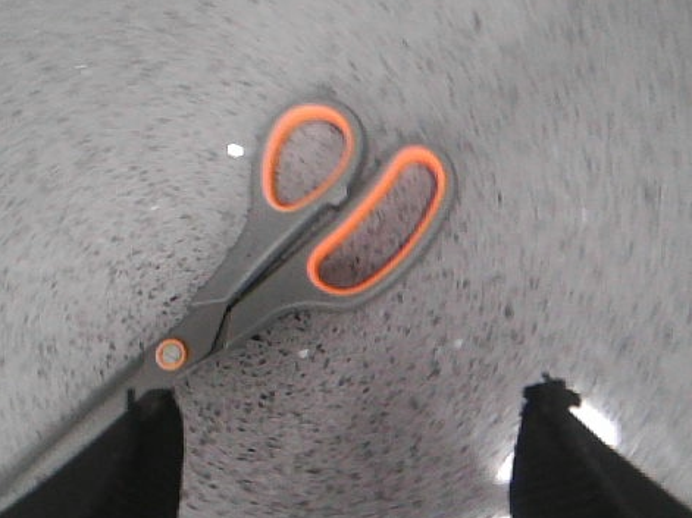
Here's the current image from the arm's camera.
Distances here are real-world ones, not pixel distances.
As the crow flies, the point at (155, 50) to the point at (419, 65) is eleven centimetres.
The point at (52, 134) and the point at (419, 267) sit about fifteen centimetres from each other.
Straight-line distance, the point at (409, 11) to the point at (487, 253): ten centimetres.
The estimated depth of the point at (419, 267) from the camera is twenty-seven centimetres.
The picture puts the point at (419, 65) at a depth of twenty-eight centimetres.
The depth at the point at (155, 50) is twenty-nine centimetres.
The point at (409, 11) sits twenty-nine centimetres from the camera.
